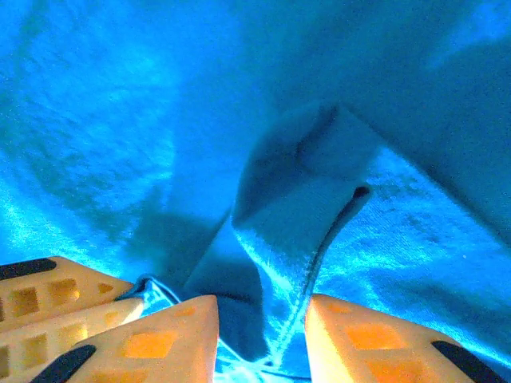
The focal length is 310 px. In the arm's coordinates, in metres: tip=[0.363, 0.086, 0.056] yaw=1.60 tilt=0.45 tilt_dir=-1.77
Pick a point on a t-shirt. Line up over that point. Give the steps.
T-shirt: at (295, 199)
Spot straight below the gripper: (272, 293)
Offset right in the image ≈ 0.003 m
Offset up in the image ≈ 0.028 m
Image right, in the arm's axes = (cos(yaw), sin(yaw)) = (cos(1.60), sin(1.60)) = (-0.029, 1.000)
Image up, in the arm's axes = (-sin(yaw), cos(yaw)) = (-1.000, -0.029)
Move = offset right * image right + offset up * image up = 0.003 * (-0.029, 1.000) + 0.028 * (-1.000, -0.029) = (-0.028, 0.002) m
New position = tip + move = (0.363, 0.086) + (-0.028, 0.002) = (0.335, 0.088) m
Distance to move = sqrt((-0.028)^2 + 0.002^2) = 0.028 m
Lined up before the move (within 0.02 m)? 0.028 >= 0.02, so no
